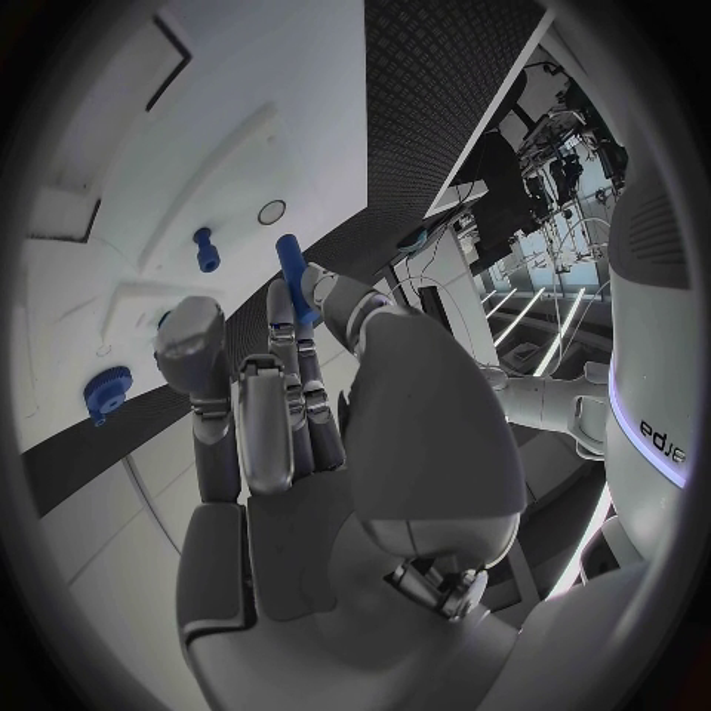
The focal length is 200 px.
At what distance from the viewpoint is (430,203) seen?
0.353 m

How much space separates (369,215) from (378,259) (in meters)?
0.365

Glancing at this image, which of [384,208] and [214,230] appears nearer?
[214,230]

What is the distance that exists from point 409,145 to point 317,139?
0.111 m

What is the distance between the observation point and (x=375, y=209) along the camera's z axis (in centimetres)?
25.3

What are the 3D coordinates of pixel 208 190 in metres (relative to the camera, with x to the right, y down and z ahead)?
(-0.077, -0.071, 0.076)

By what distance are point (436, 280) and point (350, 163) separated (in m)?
1.349

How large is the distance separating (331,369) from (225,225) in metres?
1.581

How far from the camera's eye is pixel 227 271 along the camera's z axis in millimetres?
156

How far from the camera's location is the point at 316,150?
4.09 inches

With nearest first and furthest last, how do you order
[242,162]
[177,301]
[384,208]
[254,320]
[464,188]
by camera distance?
[242,162]
[177,301]
[384,208]
[254,320]
[464,188]

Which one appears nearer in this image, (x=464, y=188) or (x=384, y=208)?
(x=384, y=208)

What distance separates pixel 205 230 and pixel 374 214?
23.7cm

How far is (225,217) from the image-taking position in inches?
4.02

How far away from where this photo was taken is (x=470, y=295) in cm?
129.1

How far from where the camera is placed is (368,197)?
0.689ft

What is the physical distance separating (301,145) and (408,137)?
10.9 centimetres

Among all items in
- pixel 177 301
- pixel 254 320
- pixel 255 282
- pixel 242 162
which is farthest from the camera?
pixel 254 320

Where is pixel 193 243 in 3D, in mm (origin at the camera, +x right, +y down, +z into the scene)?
(-103, -58, 98)

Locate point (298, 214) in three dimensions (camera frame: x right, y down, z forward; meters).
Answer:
(-0.046, -0.099, 0.155)

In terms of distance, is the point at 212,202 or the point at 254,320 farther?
the point at 254,320

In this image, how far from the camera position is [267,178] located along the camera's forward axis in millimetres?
100

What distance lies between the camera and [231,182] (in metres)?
0.084
